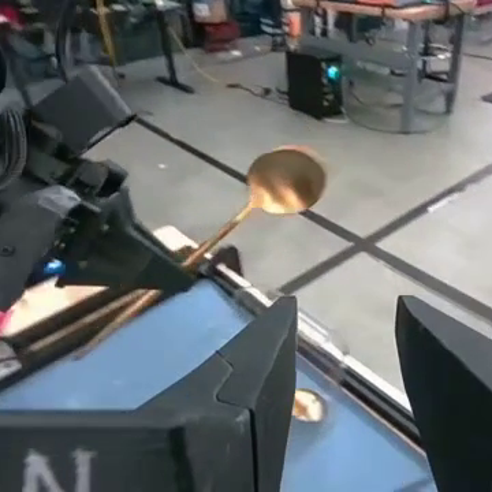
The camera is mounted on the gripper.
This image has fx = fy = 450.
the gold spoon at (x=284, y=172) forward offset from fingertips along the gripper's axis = 7 inches
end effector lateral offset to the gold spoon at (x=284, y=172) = 1 inch to the left
